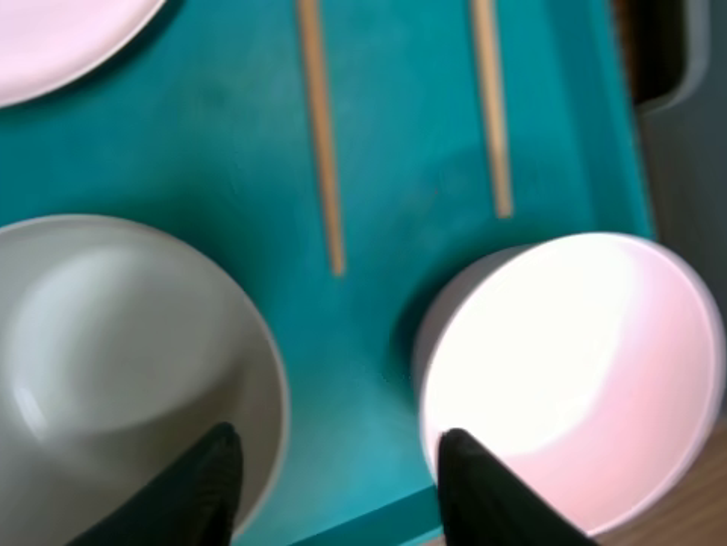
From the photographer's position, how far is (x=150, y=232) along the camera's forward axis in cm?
18.1

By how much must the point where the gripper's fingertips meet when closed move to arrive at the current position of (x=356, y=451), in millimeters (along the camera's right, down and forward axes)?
(2, 46, 126)

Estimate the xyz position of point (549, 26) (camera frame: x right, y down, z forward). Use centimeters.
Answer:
(7.6, -10.0, 20.3)

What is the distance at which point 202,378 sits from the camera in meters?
0.20

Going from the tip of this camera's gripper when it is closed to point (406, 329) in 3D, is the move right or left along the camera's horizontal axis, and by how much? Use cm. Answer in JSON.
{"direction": "right", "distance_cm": 2.4}

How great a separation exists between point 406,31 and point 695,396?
0.609ft

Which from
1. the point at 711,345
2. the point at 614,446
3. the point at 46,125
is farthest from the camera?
the point at 614,446

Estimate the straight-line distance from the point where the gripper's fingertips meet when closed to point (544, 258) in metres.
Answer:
0.12

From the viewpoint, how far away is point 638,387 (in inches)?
8.55

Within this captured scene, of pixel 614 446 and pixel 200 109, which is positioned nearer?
pixel 200 109

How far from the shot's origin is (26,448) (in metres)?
0.18

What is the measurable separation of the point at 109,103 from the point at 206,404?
4.83 inches

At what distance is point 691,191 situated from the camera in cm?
20.9

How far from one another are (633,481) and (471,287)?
110 mm

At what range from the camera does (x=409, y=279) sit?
0.21 metres

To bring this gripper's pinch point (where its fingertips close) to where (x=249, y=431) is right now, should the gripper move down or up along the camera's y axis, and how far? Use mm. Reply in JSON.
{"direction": "down", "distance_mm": 29}

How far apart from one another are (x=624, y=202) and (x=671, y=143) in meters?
0.03

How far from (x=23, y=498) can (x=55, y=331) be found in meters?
0.06

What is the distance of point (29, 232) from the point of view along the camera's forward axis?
0.551 ft

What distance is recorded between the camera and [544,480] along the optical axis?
214mm

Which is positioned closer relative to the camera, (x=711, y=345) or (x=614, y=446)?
(x=711, y=345)

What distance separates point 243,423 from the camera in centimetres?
19.7

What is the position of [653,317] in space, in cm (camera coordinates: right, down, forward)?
(11.8, 1.8, 20.4)

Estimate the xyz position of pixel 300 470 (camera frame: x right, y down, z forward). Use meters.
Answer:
(-0.028, 0.088, 0.218)

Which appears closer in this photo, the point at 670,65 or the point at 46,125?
the point at 46,125

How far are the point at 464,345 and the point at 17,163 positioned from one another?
0.19 meters

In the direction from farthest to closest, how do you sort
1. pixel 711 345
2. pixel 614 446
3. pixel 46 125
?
pixel 614 446, pixel 711 345, pixel 46 125
